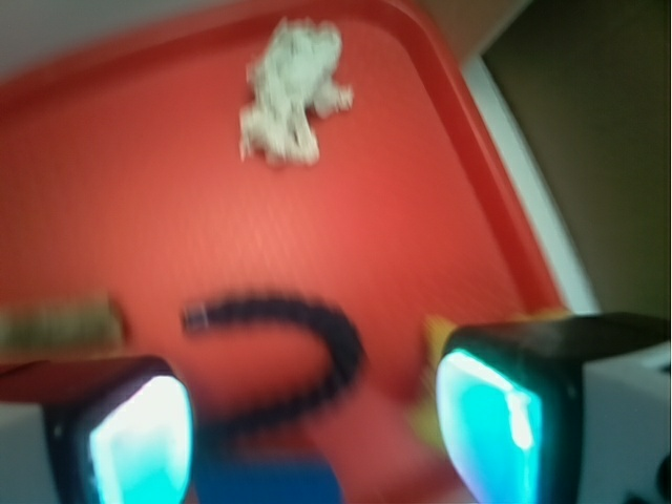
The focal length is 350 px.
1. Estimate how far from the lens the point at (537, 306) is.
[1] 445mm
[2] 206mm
[2] 206mm
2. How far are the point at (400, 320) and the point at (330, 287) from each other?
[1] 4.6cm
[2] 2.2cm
[1] 4.6cm
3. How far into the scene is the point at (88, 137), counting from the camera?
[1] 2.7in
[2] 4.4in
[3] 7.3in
[3] 7.3in
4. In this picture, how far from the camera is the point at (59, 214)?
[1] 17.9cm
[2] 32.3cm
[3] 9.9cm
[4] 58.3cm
[1] 17.9cm
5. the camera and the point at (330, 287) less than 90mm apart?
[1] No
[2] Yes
[1] No
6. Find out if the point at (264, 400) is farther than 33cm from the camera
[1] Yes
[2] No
[2] No
